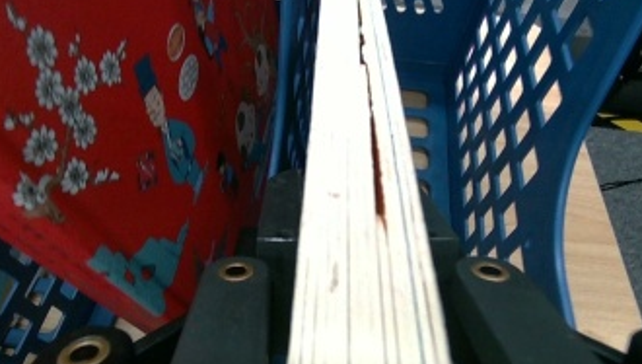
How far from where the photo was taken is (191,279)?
0.13m

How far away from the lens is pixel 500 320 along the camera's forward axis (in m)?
0.06

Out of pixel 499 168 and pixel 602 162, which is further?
pixel 602 162

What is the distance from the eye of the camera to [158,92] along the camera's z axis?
0.11 m

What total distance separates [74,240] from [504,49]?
0.17 m

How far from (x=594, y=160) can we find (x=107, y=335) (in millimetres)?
1207

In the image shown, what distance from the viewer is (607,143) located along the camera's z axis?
1081 mm

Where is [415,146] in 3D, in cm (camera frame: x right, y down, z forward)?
(5.5, -2.1, 25.0)

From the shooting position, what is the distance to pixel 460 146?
0.738 ft

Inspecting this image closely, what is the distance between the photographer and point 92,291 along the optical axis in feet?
0.34

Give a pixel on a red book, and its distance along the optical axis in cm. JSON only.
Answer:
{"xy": [82, 90], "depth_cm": 8.3}

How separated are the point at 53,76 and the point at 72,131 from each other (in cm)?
1.1

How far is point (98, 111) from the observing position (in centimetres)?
8.7

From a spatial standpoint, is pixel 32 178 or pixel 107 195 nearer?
pixel 32 178

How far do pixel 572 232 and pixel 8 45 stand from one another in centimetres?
24.9

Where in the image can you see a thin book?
(364, 265)

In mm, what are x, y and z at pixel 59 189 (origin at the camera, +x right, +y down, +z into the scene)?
(-50, 1, 77)

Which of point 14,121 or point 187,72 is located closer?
point 14,121

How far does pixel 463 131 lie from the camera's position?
8.88 inches
